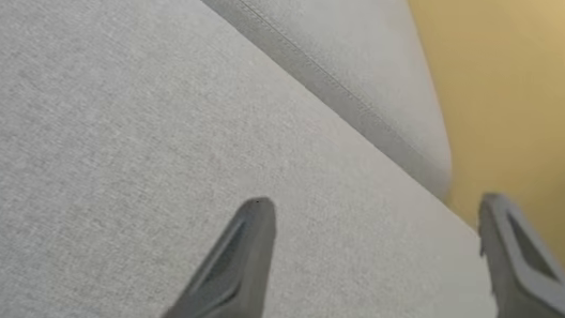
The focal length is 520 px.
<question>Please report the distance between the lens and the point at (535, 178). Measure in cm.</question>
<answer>72.7</answer>
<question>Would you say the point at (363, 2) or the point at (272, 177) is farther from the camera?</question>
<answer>point at (363, 2)</answer>
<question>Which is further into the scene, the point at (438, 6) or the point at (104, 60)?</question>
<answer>point at (438, 6)</answer>
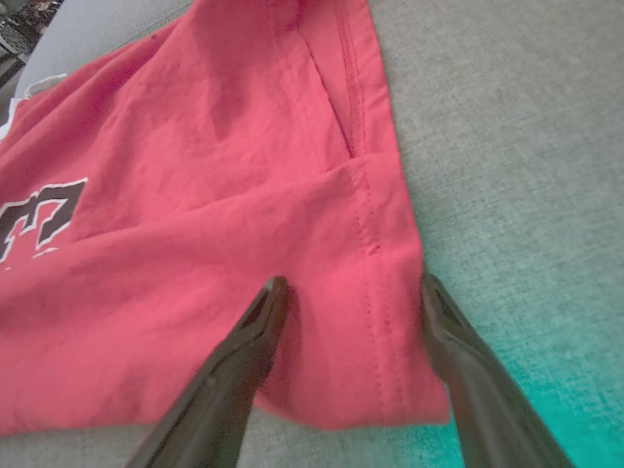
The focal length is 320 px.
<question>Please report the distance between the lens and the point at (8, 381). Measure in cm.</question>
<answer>13.0</answer>
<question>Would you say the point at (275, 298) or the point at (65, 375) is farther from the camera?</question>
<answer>point at (65, 375)</answer>
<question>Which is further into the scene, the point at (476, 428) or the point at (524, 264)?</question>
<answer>point at (524, 264)</answer>
